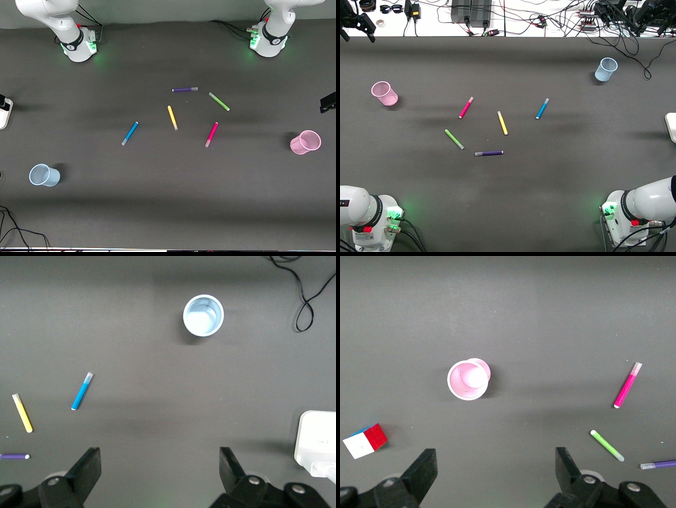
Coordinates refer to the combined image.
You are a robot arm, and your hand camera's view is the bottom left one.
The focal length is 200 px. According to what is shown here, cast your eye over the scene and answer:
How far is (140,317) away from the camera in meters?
0.566

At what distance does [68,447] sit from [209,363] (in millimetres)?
530

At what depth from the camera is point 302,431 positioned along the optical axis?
1.875ft

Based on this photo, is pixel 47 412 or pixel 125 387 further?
pixel 47 412

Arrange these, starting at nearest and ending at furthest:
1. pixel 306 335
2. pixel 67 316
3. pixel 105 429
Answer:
pixel 306 335
pixel 67 316
pixel 105 429

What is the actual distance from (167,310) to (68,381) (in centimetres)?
36.7

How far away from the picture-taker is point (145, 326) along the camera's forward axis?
22.40 inches

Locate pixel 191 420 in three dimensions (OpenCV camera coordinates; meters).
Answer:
(0.067, 0.112, 0.611)

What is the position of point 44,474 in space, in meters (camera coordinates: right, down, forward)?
(-0.436, 0.321, 0.702)

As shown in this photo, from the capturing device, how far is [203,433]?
615 mm

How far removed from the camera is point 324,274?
50.4cm

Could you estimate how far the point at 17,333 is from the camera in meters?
0.610

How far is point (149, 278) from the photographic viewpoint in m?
0.543

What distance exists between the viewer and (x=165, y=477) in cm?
65.8

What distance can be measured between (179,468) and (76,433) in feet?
1.161

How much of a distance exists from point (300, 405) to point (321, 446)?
13.3 centimetres

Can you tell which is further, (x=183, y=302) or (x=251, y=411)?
(x=251, y=411)
